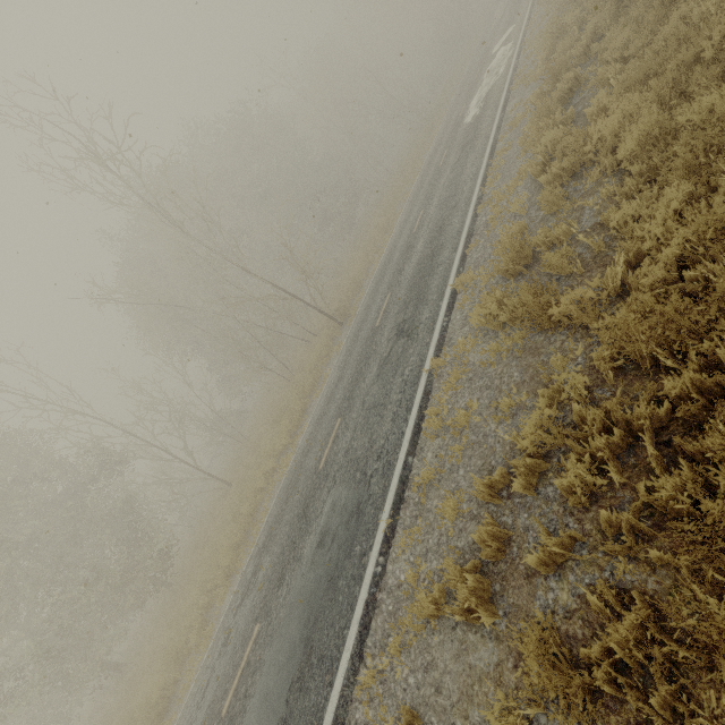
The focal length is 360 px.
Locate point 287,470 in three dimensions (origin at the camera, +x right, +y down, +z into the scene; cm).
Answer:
(-264, 379, 1270)

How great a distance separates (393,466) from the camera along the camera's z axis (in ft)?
21.6

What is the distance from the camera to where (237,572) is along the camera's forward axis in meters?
11.9

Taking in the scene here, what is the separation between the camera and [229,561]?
12.4 m

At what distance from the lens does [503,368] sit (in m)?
5.62

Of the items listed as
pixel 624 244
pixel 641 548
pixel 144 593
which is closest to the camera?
pixel 641 548

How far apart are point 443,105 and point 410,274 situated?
28.3m

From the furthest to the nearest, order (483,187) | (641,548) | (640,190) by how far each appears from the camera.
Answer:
(483,187) > (640,190) > (641,548)

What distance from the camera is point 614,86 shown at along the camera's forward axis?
702 centimetres

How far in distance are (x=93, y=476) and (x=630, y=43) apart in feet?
82.4

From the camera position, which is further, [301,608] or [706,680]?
[301,608]

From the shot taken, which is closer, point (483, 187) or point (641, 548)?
point (641, 548)

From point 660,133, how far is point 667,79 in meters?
0.90

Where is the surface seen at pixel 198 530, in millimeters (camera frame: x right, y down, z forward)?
(-9878, 10151, 21875)

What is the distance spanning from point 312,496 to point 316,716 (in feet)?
14.3

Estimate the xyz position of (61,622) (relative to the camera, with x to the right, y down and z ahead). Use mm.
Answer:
(-12348, 10674, 14883)

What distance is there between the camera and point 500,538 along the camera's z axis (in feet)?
13.2

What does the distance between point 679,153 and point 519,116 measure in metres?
8.48

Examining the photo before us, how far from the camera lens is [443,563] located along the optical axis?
15.1 ft

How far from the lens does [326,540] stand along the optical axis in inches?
280

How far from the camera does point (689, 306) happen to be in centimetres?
322

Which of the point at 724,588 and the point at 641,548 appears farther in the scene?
the point at 641,548
